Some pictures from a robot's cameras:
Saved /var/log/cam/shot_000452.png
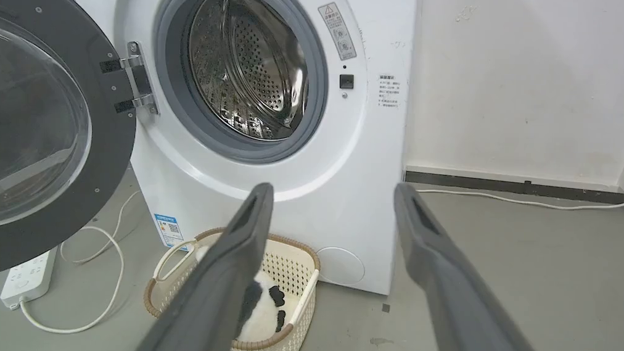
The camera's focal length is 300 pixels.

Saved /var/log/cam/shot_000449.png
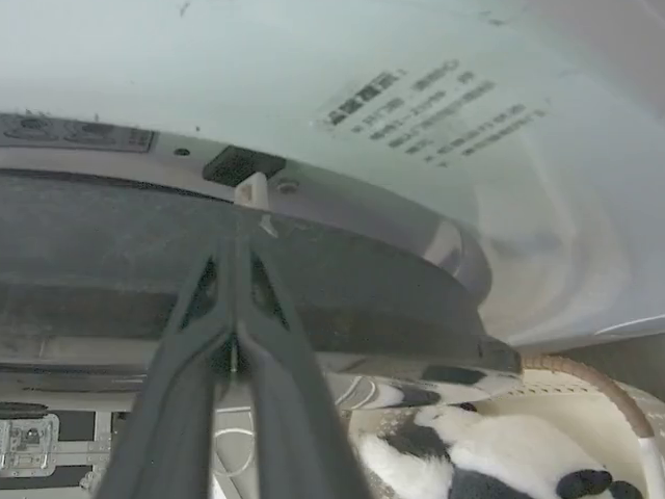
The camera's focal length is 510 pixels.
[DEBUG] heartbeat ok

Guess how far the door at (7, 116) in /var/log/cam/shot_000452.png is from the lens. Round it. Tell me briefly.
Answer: Estimated at 16 inches.
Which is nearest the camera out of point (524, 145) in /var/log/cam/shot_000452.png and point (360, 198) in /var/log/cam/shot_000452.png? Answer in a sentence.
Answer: Point (360, 198) in /var/log/cam/shot_000452.png is closer to the camera.
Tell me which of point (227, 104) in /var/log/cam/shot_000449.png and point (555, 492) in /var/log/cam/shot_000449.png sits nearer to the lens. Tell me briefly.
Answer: Closer: point (227, 104) in /var/log/cam/shot_000449.png
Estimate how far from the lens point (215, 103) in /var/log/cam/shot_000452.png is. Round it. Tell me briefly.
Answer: Close to 28 inches.
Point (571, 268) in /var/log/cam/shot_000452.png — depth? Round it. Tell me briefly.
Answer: About 28 inches.
